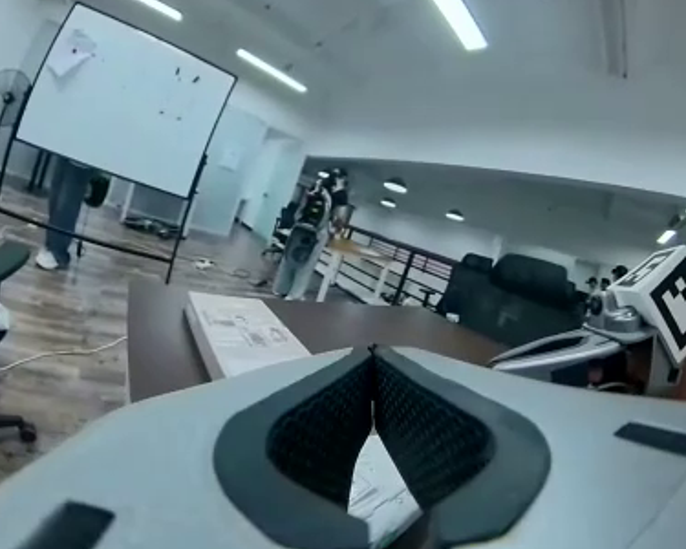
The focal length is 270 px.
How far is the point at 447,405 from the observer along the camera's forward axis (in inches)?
2.82

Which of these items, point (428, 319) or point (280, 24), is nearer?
point (428, 319)

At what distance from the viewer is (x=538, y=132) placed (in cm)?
227.0

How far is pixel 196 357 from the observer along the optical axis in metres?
0.427

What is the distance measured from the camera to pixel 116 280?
1.913 meters

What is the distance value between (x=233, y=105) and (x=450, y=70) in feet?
12.130

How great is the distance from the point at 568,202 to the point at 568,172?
269.5 centimetres

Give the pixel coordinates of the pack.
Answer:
(372, 473)

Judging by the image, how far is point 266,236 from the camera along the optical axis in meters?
5.244

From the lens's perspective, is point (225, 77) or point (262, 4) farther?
point (262, 4)

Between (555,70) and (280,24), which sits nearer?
(555,70)

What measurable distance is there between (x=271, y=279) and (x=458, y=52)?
3.890 metres

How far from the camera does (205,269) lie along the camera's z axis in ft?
9.688

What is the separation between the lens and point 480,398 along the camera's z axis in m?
0.069

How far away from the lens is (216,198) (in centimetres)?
460.3

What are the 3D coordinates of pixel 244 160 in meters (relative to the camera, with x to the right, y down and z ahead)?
(-1.849, -2.026, 4.633)

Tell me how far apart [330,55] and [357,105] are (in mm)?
1025

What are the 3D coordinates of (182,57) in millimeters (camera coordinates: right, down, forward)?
(-1048, -1281, 1257)
